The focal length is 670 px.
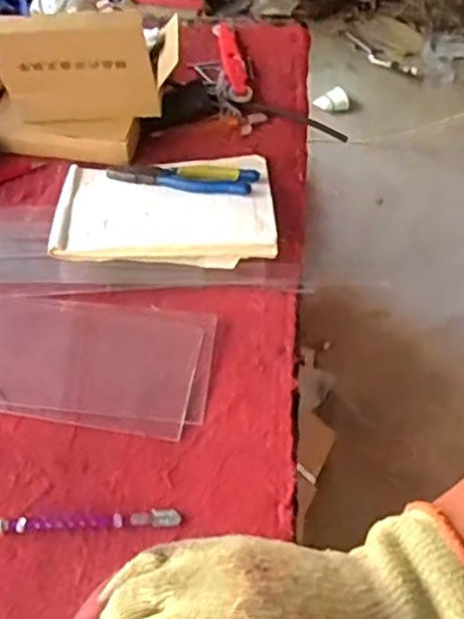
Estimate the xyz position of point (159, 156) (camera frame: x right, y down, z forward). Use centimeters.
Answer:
(-9.9, -20.8, 90.2)

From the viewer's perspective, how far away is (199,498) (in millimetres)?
642

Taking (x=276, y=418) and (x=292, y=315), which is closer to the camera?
(x=276, y=418)

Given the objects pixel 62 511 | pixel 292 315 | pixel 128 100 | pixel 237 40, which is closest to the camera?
pixel 62 511

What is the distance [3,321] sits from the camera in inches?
29.46

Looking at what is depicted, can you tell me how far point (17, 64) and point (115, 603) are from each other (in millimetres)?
667

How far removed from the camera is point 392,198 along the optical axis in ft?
6.05

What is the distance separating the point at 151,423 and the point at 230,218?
26.1 centimetres

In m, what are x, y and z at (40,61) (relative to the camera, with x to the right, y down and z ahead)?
(-0.225, -0.291, 0.775)

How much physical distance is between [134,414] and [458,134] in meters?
1.67

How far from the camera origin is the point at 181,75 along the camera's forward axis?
992mm

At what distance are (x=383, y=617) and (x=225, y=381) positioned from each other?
0.42 m

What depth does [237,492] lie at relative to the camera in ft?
2.11

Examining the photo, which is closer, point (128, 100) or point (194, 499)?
point (194, 499)

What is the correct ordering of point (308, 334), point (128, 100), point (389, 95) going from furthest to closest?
point (389, 95)
point (308, 334)
point (128, 100)

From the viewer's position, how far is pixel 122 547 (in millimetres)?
621

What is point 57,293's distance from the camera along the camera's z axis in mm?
765

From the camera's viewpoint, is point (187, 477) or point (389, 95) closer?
point (187, 477)

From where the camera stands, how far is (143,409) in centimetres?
68.9

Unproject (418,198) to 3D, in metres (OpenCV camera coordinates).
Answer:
(0.524, -0.311, 1.862)

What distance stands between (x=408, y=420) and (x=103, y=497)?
1.01 metres

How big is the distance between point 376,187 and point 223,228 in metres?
1.19

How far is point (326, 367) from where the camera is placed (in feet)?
5.09
